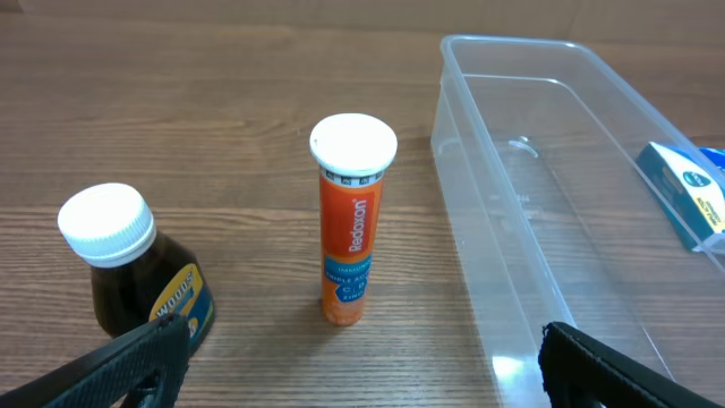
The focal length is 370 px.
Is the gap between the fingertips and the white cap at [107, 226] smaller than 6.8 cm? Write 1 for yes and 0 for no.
0
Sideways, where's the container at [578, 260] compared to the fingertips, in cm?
That's 16.6 cm to the right.
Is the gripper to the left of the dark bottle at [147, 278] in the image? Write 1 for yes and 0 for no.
0
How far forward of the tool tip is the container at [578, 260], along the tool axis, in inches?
Around 6.5 in to go.
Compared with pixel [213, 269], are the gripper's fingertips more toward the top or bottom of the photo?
The gripper's fingertips are closer to the bottom edge than pixel [213, 269].
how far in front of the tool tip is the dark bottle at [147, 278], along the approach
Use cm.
Approx. 5.8 cm.
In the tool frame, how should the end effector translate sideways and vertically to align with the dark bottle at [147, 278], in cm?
It's 9.3 cm to the left and 2.6 cm down.
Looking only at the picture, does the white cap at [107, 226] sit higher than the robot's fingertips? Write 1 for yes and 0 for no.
1.
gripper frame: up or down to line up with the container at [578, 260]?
In the gripper's frame, the vertical direction toward the container at [578, 260] is down.
